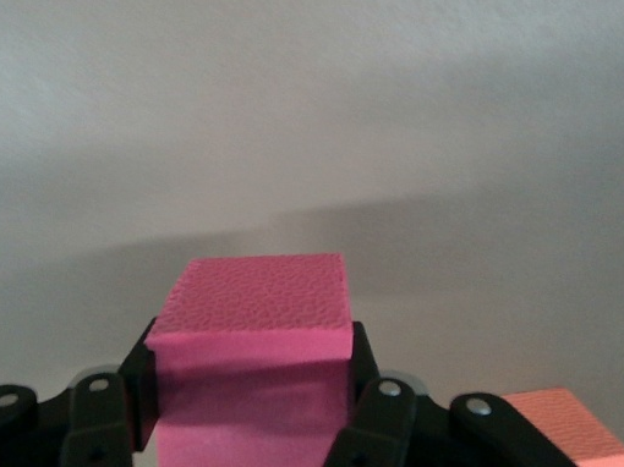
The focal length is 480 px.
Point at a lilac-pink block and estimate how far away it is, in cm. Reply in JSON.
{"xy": [251, 335], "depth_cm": 13.0}
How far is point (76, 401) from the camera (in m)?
0.107
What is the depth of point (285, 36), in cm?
26.0
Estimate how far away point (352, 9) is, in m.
0.259
